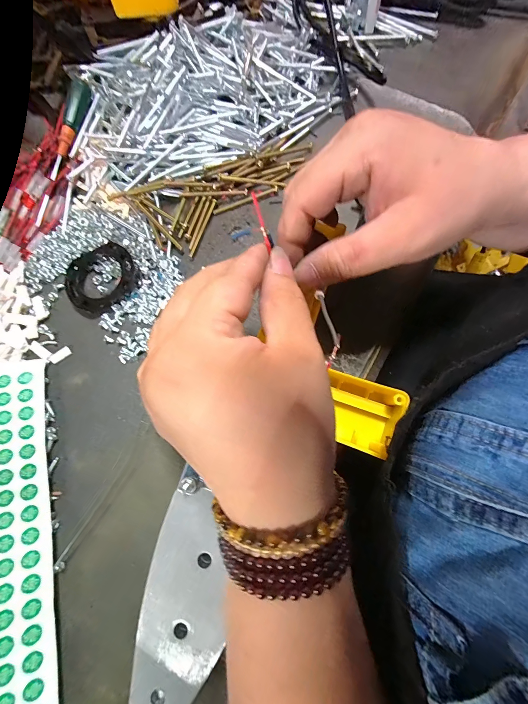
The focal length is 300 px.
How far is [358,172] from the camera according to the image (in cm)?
13.0

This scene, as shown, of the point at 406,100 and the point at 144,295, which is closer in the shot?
the point at 144,295

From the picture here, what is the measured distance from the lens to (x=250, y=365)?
10.2 cm

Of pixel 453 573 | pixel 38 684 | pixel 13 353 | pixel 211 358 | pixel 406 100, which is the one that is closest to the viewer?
pixel 211 358

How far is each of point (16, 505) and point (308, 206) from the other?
0.825 feet

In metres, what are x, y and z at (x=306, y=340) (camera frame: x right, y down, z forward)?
(0.017, -0.005, 0.118)

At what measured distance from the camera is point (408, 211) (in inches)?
5.21

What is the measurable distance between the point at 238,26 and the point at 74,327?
0.313m

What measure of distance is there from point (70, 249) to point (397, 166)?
25.1 cm

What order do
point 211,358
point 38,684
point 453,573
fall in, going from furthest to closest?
point 38,684
point 453,573
point 211,358

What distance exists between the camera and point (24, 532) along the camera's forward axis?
0.615 ft

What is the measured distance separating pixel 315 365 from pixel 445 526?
0.096 meters

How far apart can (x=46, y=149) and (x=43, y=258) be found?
0.109m

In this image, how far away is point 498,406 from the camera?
12.9cm

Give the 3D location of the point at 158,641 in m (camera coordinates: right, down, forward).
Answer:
(-0.059, 0.160, 0.165)

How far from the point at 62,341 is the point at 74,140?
188mm

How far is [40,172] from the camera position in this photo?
0.859ft

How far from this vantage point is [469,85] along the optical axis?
11.01 inches

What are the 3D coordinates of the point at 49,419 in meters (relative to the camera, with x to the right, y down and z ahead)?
(-0.154, 0.048, 0.214)

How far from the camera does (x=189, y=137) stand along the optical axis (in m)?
0.259

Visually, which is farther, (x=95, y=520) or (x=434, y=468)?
(x=95, y=520)

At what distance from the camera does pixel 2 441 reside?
200 mm

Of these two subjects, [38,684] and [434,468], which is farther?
[38,684]
